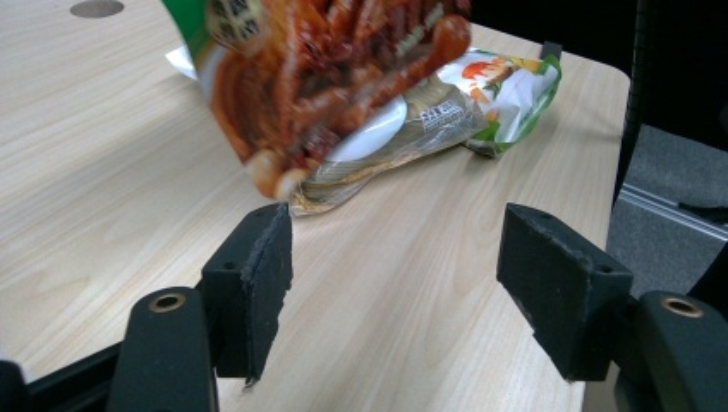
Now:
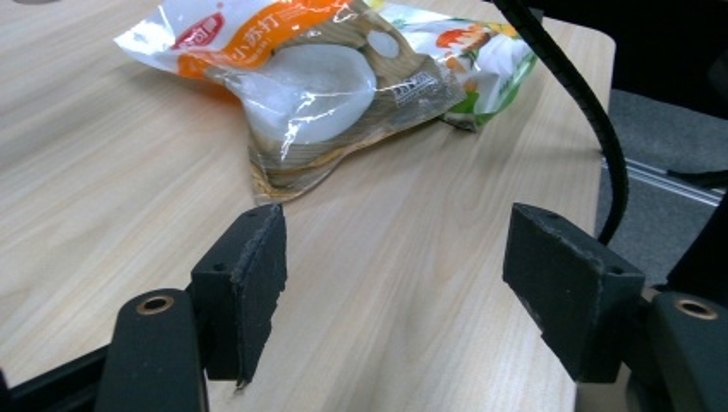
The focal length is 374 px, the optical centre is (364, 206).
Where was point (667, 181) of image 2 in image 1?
[678, 213]
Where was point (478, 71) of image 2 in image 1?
[500, 102]
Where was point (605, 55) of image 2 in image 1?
[620, 91]
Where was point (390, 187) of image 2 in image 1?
[414, 206]
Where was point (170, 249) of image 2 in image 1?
[213, 251]
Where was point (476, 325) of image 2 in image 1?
[491, 338]
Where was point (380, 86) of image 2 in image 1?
[409, 112]
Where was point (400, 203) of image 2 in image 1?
[423, 221]
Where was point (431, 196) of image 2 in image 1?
[452, 216]
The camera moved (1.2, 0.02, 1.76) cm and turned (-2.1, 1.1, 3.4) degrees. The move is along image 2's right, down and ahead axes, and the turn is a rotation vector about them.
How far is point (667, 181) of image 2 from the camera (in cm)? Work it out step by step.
Match in image 1: (678, 213)
Lens distortion: small
Corrected for the turn = (678, 213) rotated by (2.1, -1.1, -3.4) degrees = (666, 181)
Shift in x = 666 - 667 = -1 px, too small to triangulate
Depth by eye: about 115.9 cm
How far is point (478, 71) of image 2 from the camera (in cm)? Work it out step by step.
Match in image 1: (500, 102)
Lens distortion: small
Corrected for the turn = (500, 102) rotated by (2.1, -1.1, -3.4) degrees = (487, 80)
Shift in x = 487 - 478 = 9 px, too small to triangulate
Depth by eye: about 24.2 cm
